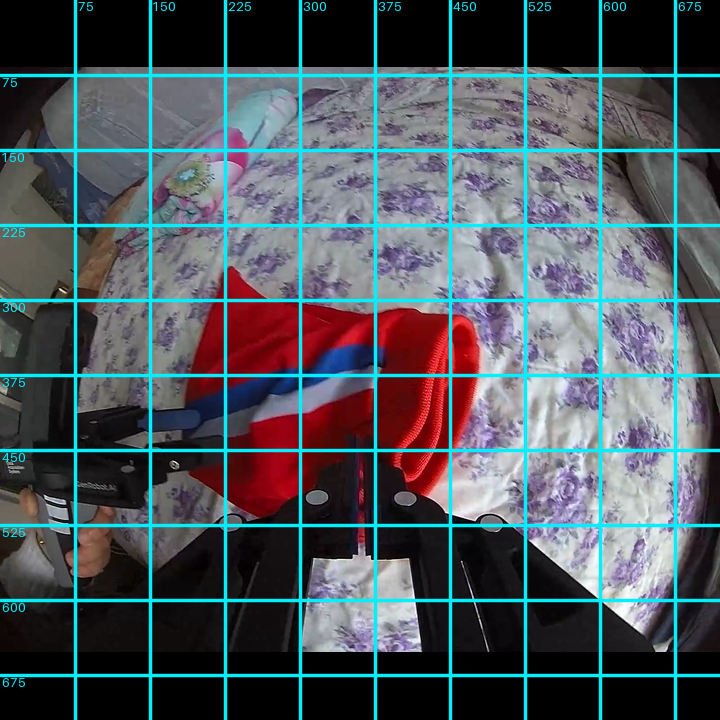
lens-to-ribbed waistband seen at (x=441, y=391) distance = 127 mm
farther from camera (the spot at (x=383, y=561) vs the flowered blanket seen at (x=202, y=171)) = the flowered blanket seen at (x=202, y=171)
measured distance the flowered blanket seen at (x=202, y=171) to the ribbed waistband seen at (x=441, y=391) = 502 mm
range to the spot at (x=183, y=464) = 125 mm
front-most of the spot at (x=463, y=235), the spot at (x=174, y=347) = the spot at (x=463, y=235)
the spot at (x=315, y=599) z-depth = 158 mm
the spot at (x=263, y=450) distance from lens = 162 mm
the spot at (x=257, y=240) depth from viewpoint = 319 mm
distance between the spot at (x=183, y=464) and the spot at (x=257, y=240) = 300 mm
